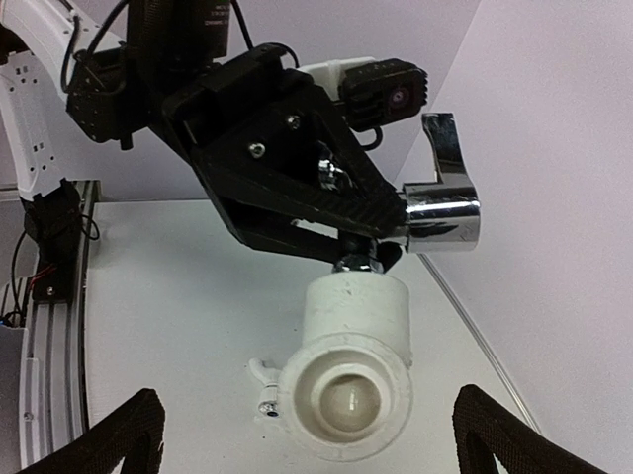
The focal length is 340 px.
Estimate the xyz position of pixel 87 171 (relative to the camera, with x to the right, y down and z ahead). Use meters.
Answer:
(-0.447, -0.134, 0.580)

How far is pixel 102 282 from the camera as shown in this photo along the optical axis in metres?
0.483

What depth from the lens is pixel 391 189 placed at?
124 mm

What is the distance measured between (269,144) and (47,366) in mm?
449

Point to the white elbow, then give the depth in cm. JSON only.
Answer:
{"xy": [351, 380], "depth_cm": 9.1}

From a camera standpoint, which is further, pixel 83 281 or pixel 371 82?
pixel 83 281

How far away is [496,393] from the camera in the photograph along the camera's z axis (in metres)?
0.545

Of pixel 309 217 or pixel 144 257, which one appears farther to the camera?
pixel 144 257

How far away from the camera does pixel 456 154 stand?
0.433 ft

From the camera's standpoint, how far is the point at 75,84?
0.200 meters

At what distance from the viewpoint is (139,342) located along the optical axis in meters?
0.436

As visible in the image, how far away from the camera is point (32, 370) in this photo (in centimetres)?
32.8

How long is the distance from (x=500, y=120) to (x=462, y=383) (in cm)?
53.6

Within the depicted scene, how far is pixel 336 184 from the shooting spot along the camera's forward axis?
0.473ft

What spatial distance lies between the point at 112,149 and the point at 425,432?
0.752 m

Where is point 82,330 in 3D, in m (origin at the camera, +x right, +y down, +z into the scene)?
(-0.335, 0.137, 0.415)

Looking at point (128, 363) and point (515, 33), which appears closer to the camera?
point (128, 363)

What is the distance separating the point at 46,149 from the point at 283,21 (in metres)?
0.444
